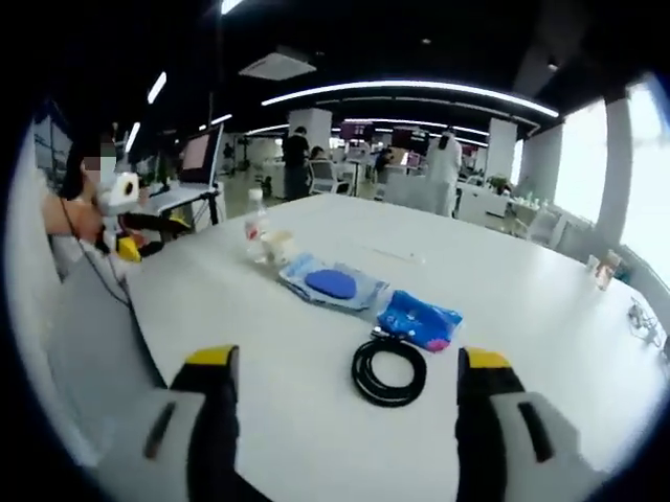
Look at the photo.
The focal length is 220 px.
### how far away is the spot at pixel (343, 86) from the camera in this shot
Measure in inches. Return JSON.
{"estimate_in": 139.7}

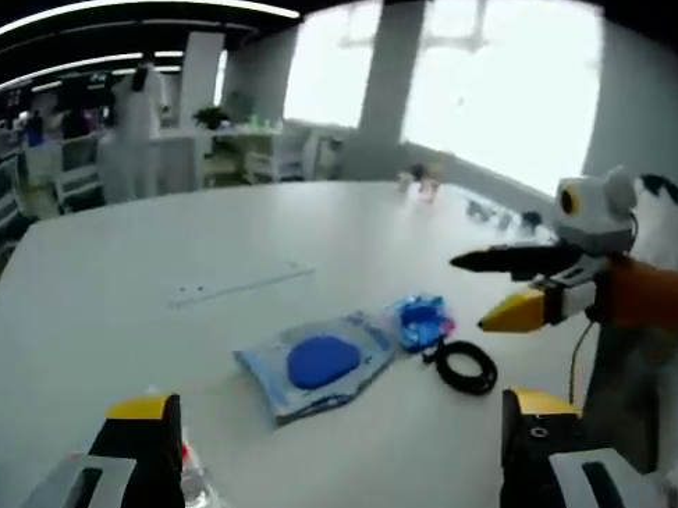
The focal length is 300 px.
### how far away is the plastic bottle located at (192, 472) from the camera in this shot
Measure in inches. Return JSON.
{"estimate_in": 6.8}

